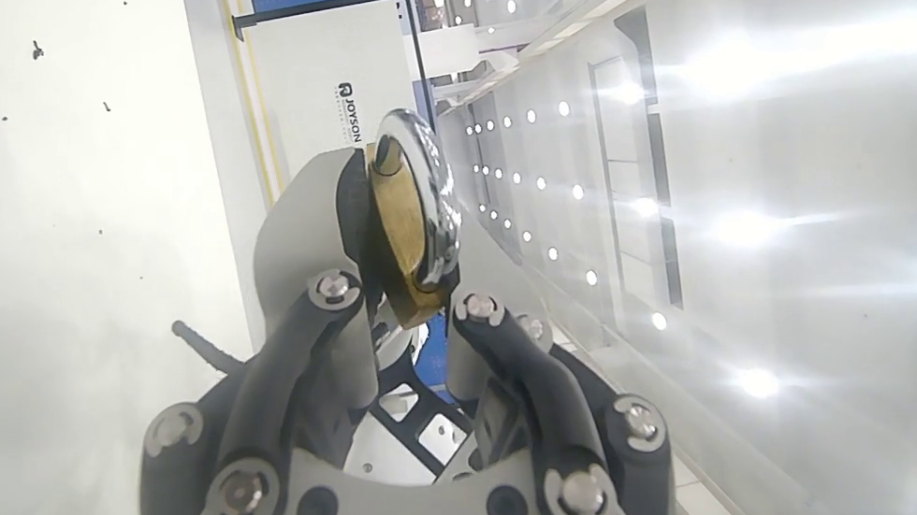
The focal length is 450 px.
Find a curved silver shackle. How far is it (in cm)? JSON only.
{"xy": [406, 140], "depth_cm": 10.6}
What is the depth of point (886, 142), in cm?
295.1
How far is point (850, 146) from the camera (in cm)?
315.6
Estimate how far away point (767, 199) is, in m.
3.774
